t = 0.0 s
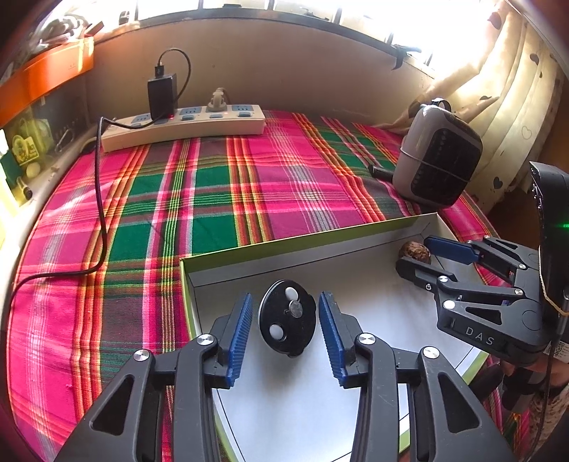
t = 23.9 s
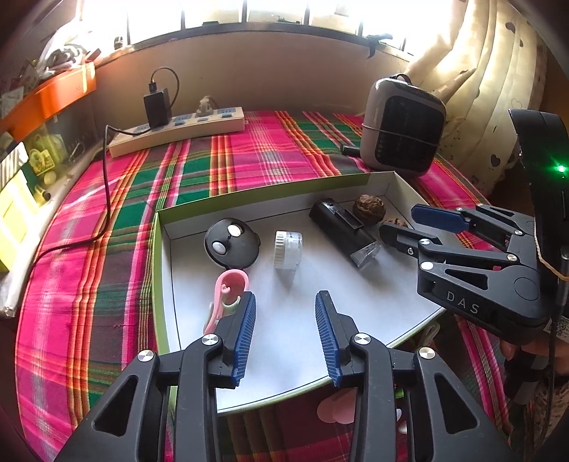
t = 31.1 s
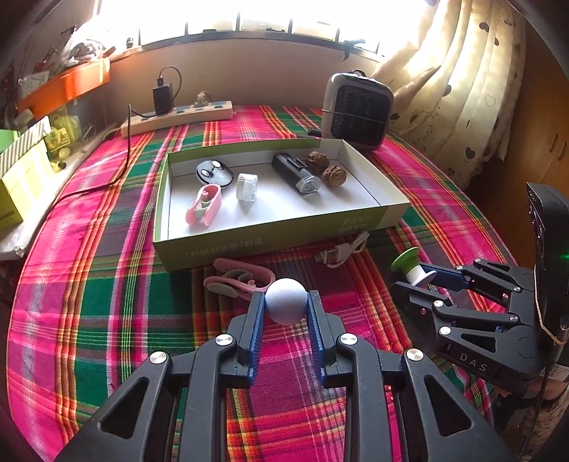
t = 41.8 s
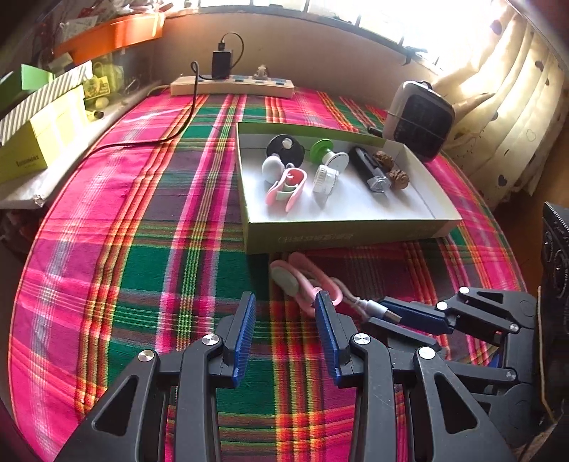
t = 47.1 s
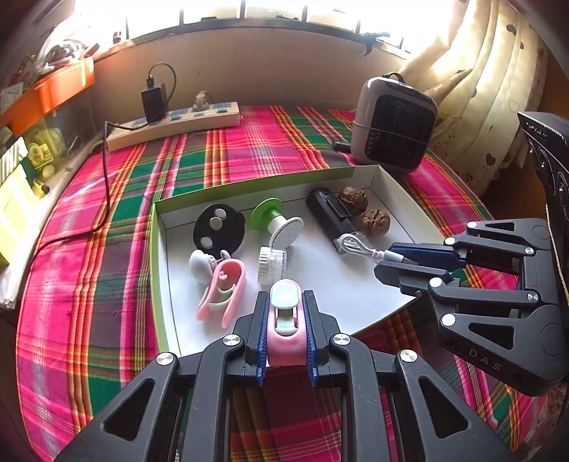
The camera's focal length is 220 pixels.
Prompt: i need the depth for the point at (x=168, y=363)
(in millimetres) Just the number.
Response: 62

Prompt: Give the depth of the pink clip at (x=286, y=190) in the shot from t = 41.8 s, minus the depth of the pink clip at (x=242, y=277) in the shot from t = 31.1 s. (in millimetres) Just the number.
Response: 39

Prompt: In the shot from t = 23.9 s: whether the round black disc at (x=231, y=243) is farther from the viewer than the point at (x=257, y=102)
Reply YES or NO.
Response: NO

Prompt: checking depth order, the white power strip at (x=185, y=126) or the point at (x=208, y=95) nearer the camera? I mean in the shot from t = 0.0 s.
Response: white power strip at (x=185, y=126)

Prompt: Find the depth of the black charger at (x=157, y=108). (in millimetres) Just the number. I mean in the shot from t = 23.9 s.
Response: 271

